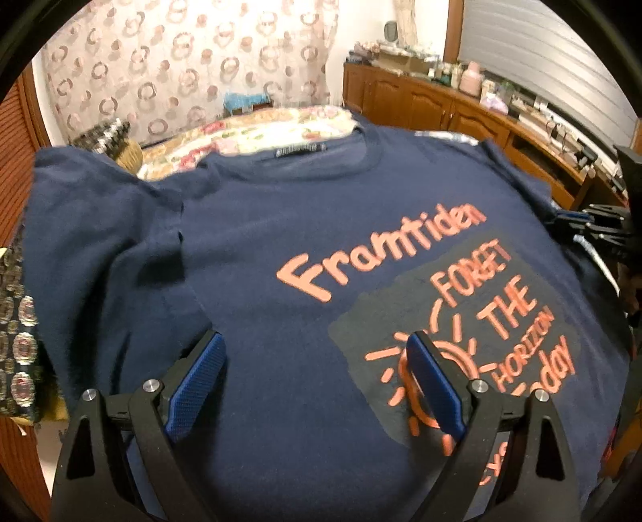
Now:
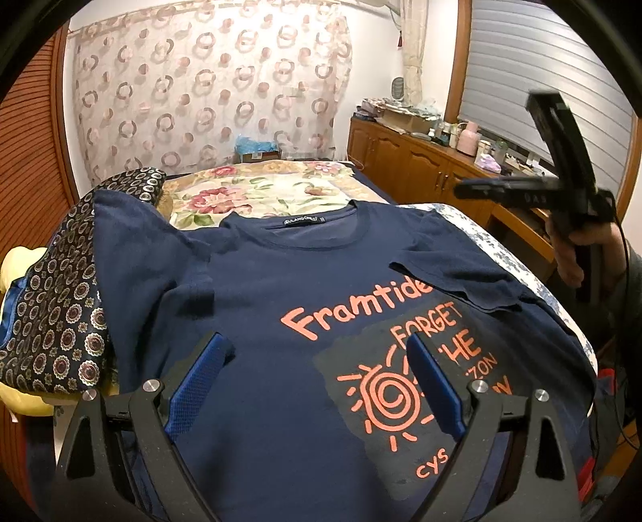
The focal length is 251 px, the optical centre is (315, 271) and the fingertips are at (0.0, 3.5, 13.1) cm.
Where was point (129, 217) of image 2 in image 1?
[68, 171]
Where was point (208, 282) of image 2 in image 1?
[171, 234]
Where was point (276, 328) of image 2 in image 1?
[271, 287]
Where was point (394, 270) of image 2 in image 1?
[423, 198]
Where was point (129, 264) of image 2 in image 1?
[63, 229]
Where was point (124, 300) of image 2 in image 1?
[54, 277]
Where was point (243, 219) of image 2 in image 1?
[226, 157]
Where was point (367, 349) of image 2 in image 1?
[403, 307]
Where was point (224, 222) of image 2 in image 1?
[201, 162]
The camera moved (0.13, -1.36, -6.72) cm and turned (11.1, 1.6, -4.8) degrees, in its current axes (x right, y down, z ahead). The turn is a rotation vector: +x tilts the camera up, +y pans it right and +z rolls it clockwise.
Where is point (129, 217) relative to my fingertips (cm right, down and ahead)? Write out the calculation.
Same point in image 1: (68, 171)
Lens distortion: too large to triangulate
Estimated depth ~ 16.7 cm
Right of the camera ~ -15.9 cm
Down from the camera ~ -4.7 cm
Offset = (right, down, depth) - fingertips = (-15.9, -4.7, 16.7) - (0.0, 3.5, 13.1) = (-15.9, -8.2, 3.6) cm
Is that point where the fingertips would close? no
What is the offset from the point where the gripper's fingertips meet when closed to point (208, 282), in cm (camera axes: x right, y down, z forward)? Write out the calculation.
Same point in image 1: (171, 234)
Lens distortion: too large to triangulate
Estimated depth ~ 20.4 cm
Right of the camera ~ -9.3 cm
Down from the camera ~ 0.9 cm
Offset = (right, down, depth) - fingertips = (-9.3, 0.9, 20.4) - (0.0, 3.5, 13.1) = (-9.3, -2.6, 7.3) cm
Is that point where the fingertips would close? no
